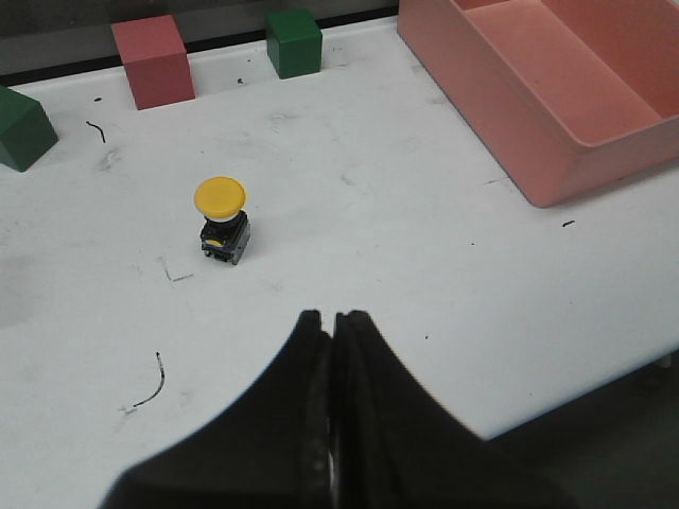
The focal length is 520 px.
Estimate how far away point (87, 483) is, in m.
0.347
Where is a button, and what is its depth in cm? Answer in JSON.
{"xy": [224, 222], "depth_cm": 40.3}
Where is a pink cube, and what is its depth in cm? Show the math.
Pixel: (154, 59)
Opposite edges: (124, 67), (186, 54)
Apparent size = √((186 - 124)² + (67 - 54)²) = 63 px
Actual size ≈ 5.7 cm
Distance from the camera = focal length · actual size / apparent size = 520 · 5.7 / 63 = 47.0 cm
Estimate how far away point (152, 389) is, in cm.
38.3
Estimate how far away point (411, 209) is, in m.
0.496
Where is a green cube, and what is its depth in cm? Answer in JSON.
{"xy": [294, 40], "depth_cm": 54.3}
